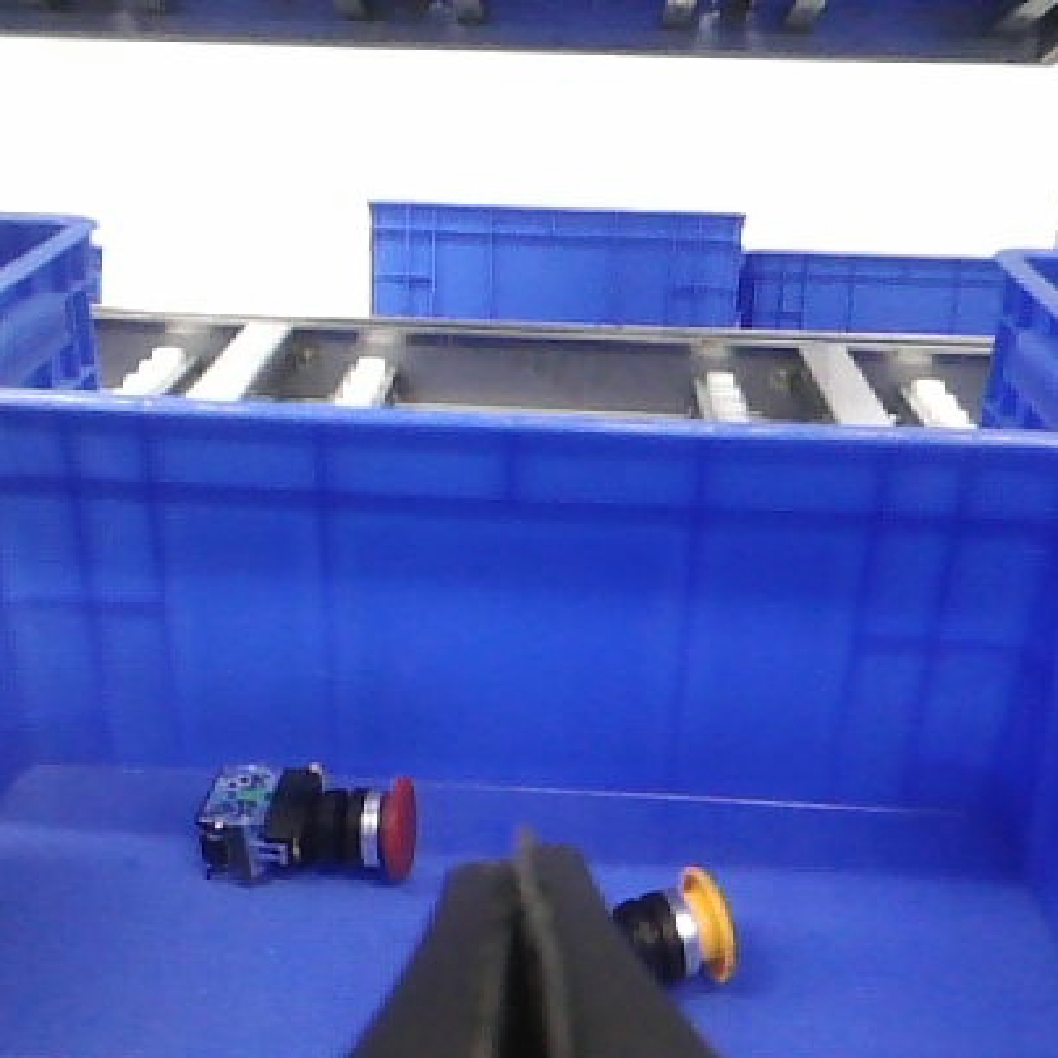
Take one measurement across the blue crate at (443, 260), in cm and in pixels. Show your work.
Physical size ≈ 41.8 cm
Edges: (373, 259), (737, 272)
Size in pixels = √((737 − 373)² + (272 − 259)²) = 364 px
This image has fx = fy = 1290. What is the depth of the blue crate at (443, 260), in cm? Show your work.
Depth = focal length × physical size / size in pixels = 1290 × 41.8 / 364 = 148.1 cm
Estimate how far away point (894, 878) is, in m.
0.49
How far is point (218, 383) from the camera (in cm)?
98.8
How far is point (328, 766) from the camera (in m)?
0.53
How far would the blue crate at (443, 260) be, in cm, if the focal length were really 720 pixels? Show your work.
Depth = focal length × physical size / size in pixels = 720 × 41.8 / 364 = 82.7 cm
